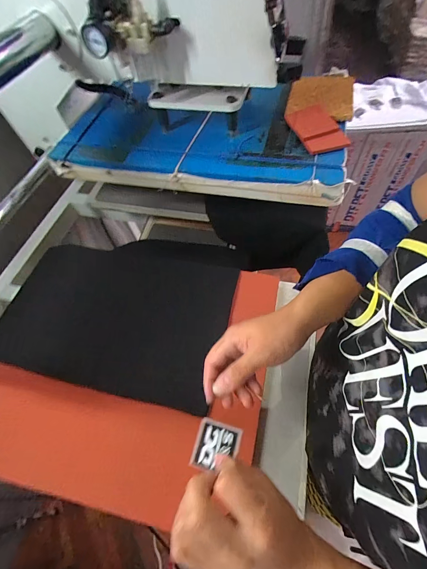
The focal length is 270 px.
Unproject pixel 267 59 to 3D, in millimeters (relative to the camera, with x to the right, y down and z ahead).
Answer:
(90, -365, 432)

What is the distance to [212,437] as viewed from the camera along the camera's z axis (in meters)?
0.278

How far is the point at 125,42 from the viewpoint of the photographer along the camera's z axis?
1.443 feet

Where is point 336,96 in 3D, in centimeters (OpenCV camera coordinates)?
(27.1, -41.4, 57.3)

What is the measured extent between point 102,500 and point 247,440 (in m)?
0.207

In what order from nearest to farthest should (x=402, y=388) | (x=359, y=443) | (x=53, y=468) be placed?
(x=402, y=388)
(x=359, y=443)
(x=53, y=468)

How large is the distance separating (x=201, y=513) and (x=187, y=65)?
0.613 meters

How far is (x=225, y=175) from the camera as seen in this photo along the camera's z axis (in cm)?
51.0

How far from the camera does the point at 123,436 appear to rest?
427 mm

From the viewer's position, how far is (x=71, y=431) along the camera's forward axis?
43.5cm

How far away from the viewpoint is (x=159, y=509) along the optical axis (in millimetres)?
370

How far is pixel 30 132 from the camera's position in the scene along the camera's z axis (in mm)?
704

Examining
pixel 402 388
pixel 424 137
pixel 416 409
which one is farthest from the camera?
pixel 424 137

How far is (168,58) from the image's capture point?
18.27 inches

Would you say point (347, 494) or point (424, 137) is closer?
point (347, 494)

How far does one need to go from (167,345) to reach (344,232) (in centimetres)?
152.8

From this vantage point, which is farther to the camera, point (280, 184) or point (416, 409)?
point (280, 184)

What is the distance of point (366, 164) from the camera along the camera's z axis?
126.7 cm

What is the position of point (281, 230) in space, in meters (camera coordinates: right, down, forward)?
(0.172, -0.137, 0.669)

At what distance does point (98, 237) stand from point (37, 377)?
0.819 meters

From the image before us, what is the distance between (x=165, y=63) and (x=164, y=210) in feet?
0.951

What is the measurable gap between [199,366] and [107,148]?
20.26 inches

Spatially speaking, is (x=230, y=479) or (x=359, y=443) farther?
(x=359, y=443)
